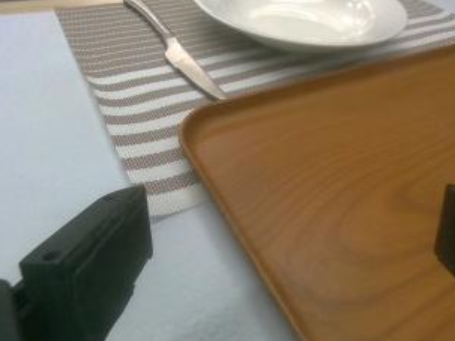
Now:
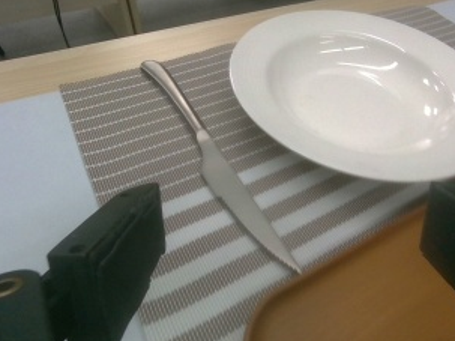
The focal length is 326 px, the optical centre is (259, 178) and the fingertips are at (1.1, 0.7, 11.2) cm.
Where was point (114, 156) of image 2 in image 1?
[96, 47]
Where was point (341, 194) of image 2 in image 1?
[279, 73]
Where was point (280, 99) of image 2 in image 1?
[232, 9]
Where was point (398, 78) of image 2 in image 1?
[330, 6]
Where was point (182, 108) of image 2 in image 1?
[155, 23]
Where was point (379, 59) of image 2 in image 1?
out of view
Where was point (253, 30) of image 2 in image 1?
out of view
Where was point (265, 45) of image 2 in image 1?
out of view
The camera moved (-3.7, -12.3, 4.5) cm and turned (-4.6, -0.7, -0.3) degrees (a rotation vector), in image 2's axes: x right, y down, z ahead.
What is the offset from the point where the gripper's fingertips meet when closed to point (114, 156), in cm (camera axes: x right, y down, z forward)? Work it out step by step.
Match in image 1: (96, 47)
Lens distortion: small
Corrected for the turn = (96, 47) rotated by (4.6, 0.7, 0.3) degrees = (96, 16)
Shift in y = 16 - 156 = -140 px
Pixels from centre = 16 - 178 = -162 px
Depth = (focal length * move down - pixels from centre * move ahead) / shift = (326 * (-12.3) - (-162) * 4.5) / (-140) = (-4009.8 - (-729)) / (-140) = -3280.8 / (-140) = 23.4 cm
Right of the camera = (x - centre x) * depth / focal length = (114 - 259) * 23.4 / 326 = -10.4 cm
Down from the camera = (y - centre y) * depth / focal length = (156 - 178) * 23.4 / 326 = -1.6 cm
Offset = (right, down, depth) - fingertips = (-10.4, -1.6, 23.4) - (1.1, 0.7, 11.2) = (-11.5, -2.3, 12.2) cm
If I closed now, would that point be between the fingertips? no
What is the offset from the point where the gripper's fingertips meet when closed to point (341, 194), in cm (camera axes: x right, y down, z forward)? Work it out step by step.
Match in image 1: (279, 73)
Lens distortion: small
Corrected for the turn = (279, 73) rotated by (4.6, 0.7, 0.3) degrees = (284, 43)
Shift in y = 43 - 194 = -151 px
Pixels from centre = 43 - 178 = -135 px
Depth = (focal length * move down - pixels from centre * move ahead) / shift = (326 * (-12.3) - (-135) * 4.5) / (-151) = (-4009.8 - (-607.5)) / (-151) = -3402.3 / (-151) = 22.5 cm
Right of the camera = (x - centre x) * depth / focal length = (341 - 259) * 22.5 / 326 = 5.7 cm
Down from the camera = (y - centre y) * depth / focal length = (194 - 178) * 22.5 / 326 = 1.1 cm
Offset = (right, down, depth) - fingertips = (5.7, 1.1, 22.5) - (1.1, 0.7, 11.2) = (4.6, 0.4, 11.3) cm
If I closed now, would that point be between the fingertips? no
